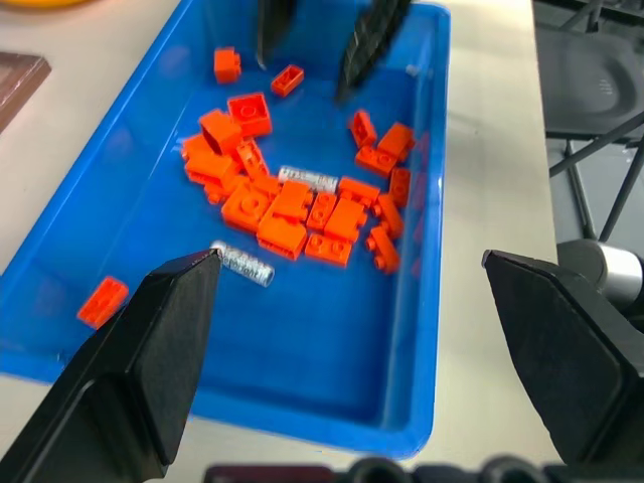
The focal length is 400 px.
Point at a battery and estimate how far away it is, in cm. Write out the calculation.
Pixel: (309, 178)
Endpoints: (278, 173), (336, 186)
Span in pixels = √((336 − 278)² + (186 − 173)²) = 59 px
True span ≈ 4.4 cm
Depth = focal length × true span ÷ span in pixels = 400 × 4.4 ÷ 59 = 29.8 cm
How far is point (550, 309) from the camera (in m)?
0.074
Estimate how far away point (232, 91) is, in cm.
34.9
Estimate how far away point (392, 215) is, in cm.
27.4
